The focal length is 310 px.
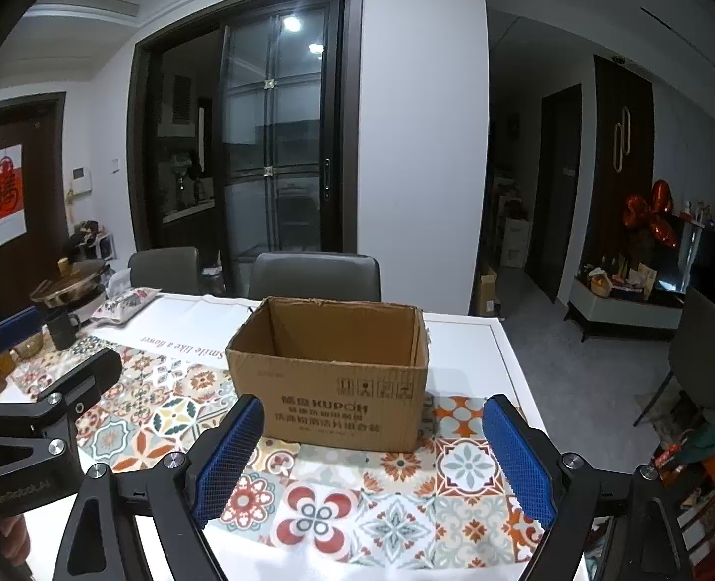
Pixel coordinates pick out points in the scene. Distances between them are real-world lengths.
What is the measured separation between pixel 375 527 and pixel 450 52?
162.5cm

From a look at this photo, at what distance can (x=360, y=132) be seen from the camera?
1281 mm

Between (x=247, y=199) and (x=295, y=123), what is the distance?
1.646 feet

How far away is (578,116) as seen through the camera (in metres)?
1.82

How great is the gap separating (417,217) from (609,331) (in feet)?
6.36

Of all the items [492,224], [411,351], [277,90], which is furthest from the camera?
[492,224]

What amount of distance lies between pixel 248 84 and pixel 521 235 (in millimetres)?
3130

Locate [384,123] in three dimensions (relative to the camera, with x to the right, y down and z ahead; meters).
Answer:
(0.115, -0.767, 1.246)

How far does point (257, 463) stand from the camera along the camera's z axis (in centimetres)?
34.4

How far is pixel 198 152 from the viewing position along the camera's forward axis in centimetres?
291.5

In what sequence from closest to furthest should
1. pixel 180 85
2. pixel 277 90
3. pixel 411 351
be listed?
pixel 411 351
pixel 277 90
pixel 180 85

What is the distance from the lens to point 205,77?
2.36 meters

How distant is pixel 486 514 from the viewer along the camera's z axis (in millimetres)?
263

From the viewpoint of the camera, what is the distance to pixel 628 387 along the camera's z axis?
1.31 m

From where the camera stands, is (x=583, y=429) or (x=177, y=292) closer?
(x=177, y=292)

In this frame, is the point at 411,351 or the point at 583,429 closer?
the point at 411,351

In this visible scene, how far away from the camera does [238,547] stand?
22.7 cm

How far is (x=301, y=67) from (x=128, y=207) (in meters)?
1.44

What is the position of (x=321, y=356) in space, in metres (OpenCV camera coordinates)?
(-0.059, 0.106, 0.484)

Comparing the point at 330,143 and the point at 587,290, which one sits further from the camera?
the point at 587,290

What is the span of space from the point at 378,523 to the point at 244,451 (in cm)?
27.4

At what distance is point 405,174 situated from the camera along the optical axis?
4.352ft

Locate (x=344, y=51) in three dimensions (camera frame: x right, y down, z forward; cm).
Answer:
(-8.0, -116.0, 114.8)
